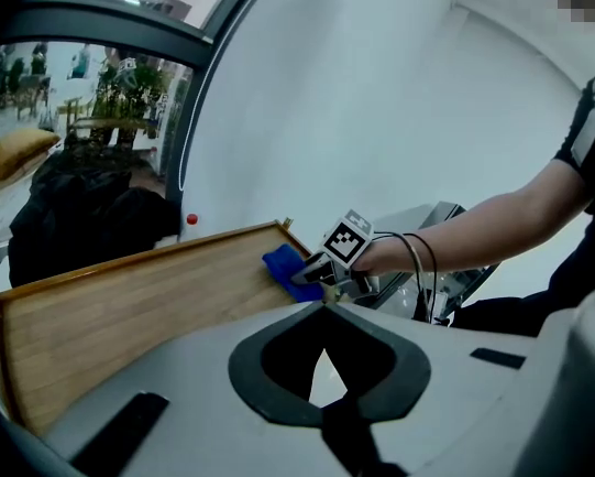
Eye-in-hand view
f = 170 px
The z-distance from the camera to the cloth seen at (283, 270) is 35.6 centimeters.
In this image, the depth of point (183, 141) is roughly 43.3 centimeters.
The estimated depth of point (454, 171) from the camera is 73.0 centimeters.
Between point (399, 241) and point (216, 99), the one that comes first in depth is point (399, 241).
